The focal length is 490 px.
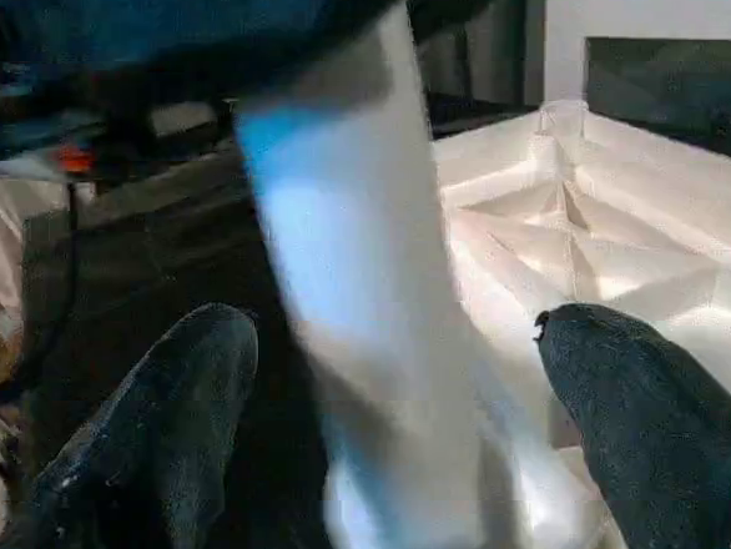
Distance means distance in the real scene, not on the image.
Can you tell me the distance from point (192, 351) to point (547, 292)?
28.5cm

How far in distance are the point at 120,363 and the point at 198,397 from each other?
0.326 meters

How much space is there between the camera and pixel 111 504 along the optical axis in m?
0.054

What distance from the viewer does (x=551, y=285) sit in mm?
327

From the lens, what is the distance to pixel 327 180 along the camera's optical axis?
90 millimetres

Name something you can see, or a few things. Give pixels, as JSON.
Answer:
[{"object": "leg", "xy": [357, 293]}]

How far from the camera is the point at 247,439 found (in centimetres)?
27.7

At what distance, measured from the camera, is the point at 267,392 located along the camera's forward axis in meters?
0.305

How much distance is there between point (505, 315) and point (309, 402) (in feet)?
0.440

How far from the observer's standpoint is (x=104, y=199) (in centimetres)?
67.0

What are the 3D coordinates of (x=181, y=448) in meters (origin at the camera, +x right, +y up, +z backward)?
(-0.025, -0.023, -0.065)

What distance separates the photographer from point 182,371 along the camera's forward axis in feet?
0.231

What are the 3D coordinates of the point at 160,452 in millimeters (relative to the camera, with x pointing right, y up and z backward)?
(-26, -22, -61)

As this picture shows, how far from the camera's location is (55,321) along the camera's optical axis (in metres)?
0.421
